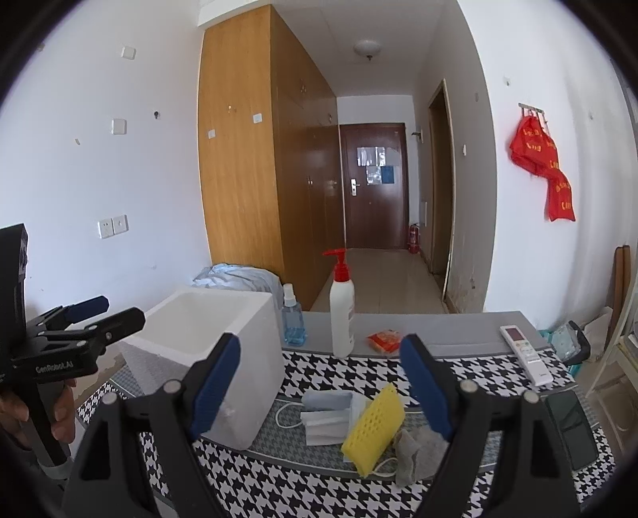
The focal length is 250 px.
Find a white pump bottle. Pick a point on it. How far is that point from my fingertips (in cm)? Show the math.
Where the fingertips would meet: pixel (321, 338), depth ≈ 12.9 cm
White pump bottle: pixel (342, 315), depth ≈ 40.6 cm
Forward = object depth - fingertip depth = 40.6 - 12.9 = 27.7 cm
Right of the fingertips ≈ 3.7 cm
Down from the fingertips ≈ 3.8 cm
Distance = √(forward² + right² + down²) = √(27.7² + 3.7² + 3.8²) = 28.2 cm
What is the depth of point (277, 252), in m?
1.541
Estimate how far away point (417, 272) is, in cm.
281.3
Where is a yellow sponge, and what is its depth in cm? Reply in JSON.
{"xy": [375, 430], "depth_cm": 22.6}
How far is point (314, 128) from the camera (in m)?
2.084
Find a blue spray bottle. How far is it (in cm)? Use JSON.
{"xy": [293, 323], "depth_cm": 47.4}
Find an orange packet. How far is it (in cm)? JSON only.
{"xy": [385, 341], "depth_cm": 43.9}
